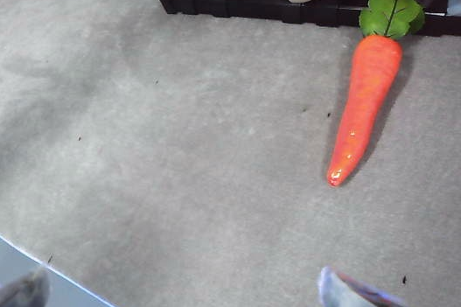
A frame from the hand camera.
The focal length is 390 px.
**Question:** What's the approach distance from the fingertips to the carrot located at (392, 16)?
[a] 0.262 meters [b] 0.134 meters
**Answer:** a

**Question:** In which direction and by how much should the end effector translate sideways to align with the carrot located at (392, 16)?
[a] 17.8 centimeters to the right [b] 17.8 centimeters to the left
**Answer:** a

